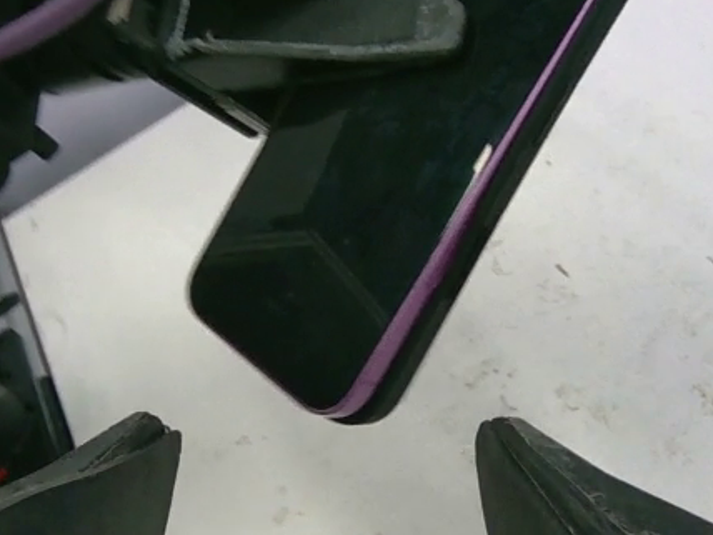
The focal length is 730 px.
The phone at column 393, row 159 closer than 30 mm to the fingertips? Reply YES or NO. NO
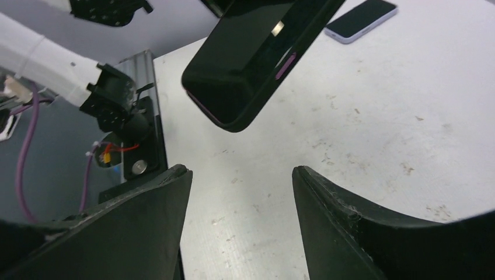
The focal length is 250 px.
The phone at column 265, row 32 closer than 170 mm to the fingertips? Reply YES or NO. YES
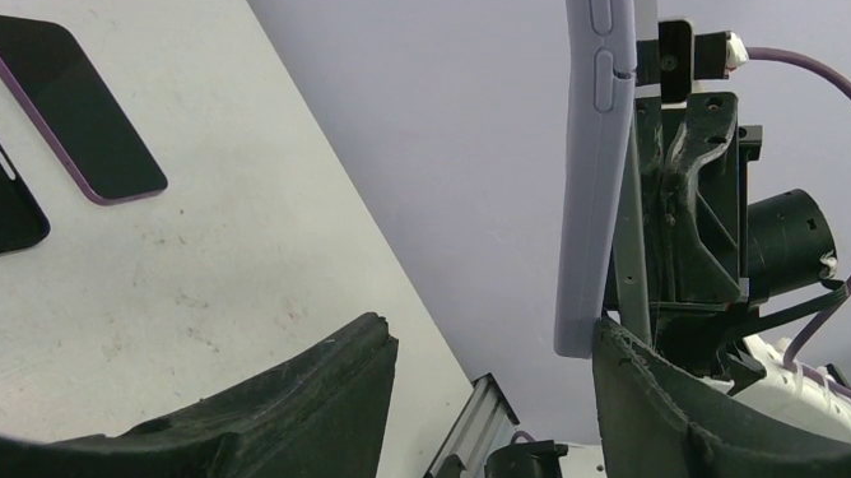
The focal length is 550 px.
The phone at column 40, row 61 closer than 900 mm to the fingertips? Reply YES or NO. YES
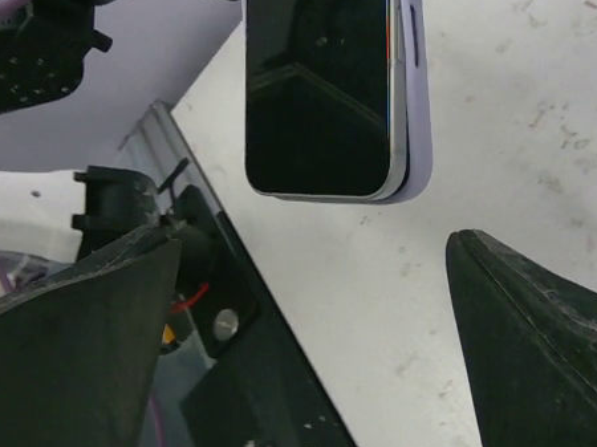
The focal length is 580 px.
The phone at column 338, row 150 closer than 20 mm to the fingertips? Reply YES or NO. NO
